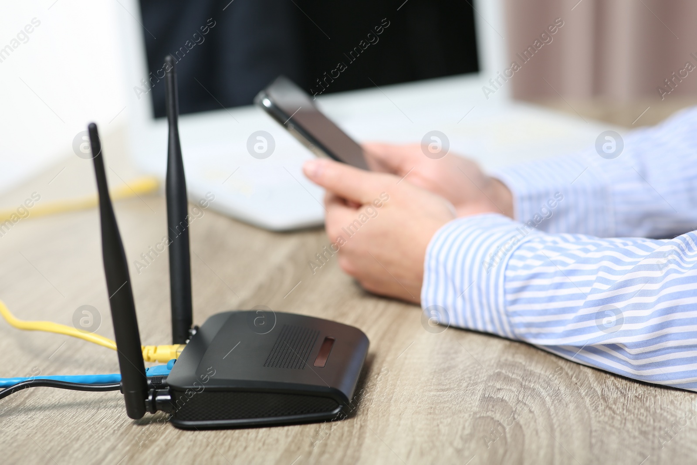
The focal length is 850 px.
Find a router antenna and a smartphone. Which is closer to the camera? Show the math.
Router antenna: at (118, 292), depth ≈ 47.5 cm
Smartphone: at (309, 122), depth ≈ 70.4 cm
Compare the depths: 47.5 < 70.4
Closer to the camera: router antenna
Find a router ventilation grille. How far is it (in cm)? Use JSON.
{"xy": [249, 405], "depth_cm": 50.1}
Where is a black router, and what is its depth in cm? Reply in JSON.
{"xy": [228, 341], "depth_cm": 53.8}
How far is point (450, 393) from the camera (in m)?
0.53
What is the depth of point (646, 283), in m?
0.54
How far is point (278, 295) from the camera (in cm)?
68.8
